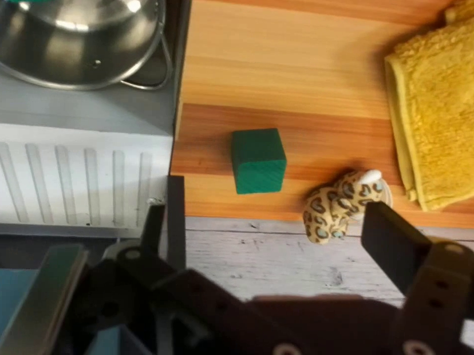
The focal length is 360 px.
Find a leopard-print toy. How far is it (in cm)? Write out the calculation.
Location: (321, 214)
Edge pixels: (304, 225), (386, 183)
Size in pixels = sqrt((386 - 304)^2 + (225 - 183)^2) = 92 px
Actual size: about 6.2 cm
Distance = focal length * actual size / size in pixels = 360 * 6.2 / 92 = 24.3 cm
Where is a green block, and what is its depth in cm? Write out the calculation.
Location: (259, 160)
Edge pixels: (256, 130), (261, 193)
Size in pixels = sqrt((261 - 256)^2 + (193 - 130)^2) = 63 px
Actual size: about 4.0 cm
Distance = focal length * actual size / size in pixels = 360 * 4.0 / 63 = 22.9 cm
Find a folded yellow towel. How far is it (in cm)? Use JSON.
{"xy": [459, 103], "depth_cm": 20.6}
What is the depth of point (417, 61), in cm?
18.3
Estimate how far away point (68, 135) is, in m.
0.225
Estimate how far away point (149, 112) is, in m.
0.242
